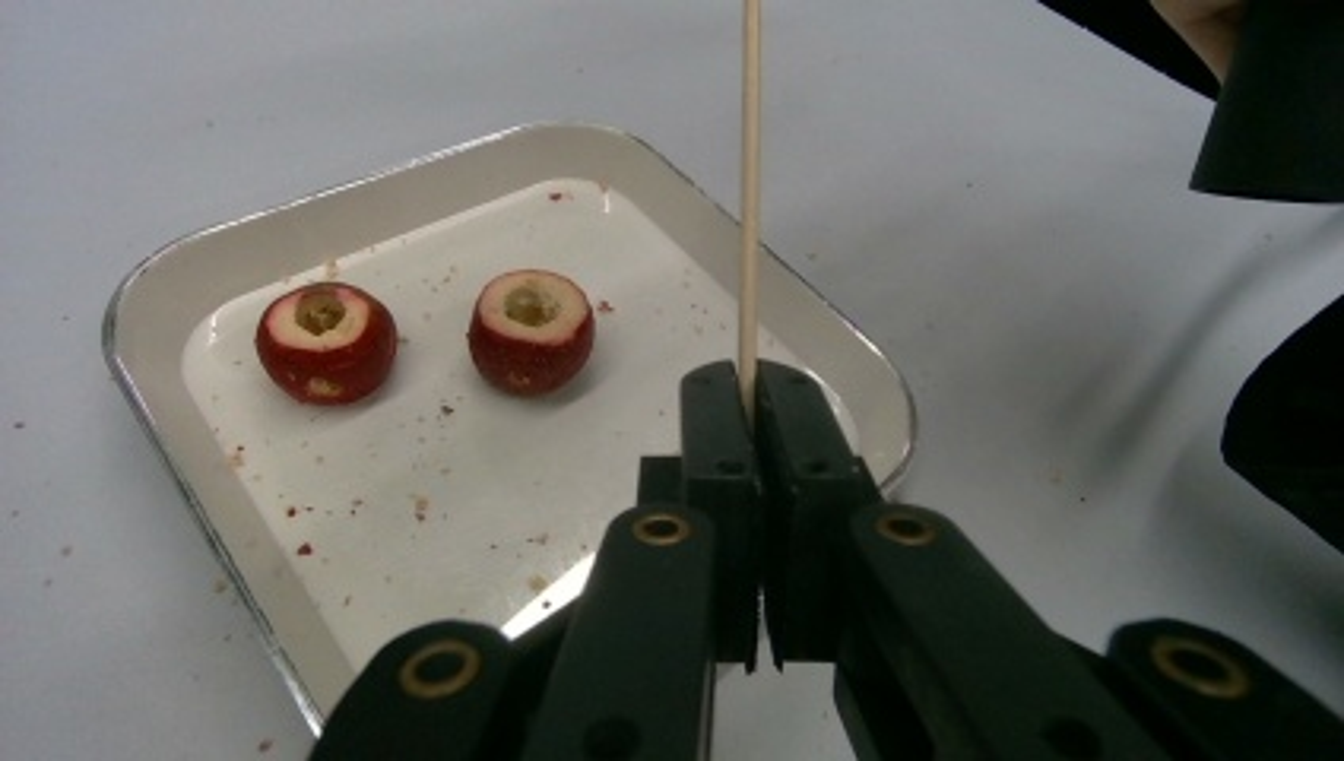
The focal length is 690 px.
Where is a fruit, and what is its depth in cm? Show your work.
Position in the image: (328, 325)
Endpoints: (328, 283), (328, 404)
Size in pixels = 404 - 283 = 121 px
Real size ~ 2.8 cm
Distance = focal length * real size / size in pixels = 690 * 2.8 / 121 = 16.0 cm
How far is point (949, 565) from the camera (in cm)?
6.3
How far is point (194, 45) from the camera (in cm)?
23.4
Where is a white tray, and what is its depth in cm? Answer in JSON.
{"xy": [397, 512], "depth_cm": 15.1}
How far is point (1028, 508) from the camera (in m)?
0.187
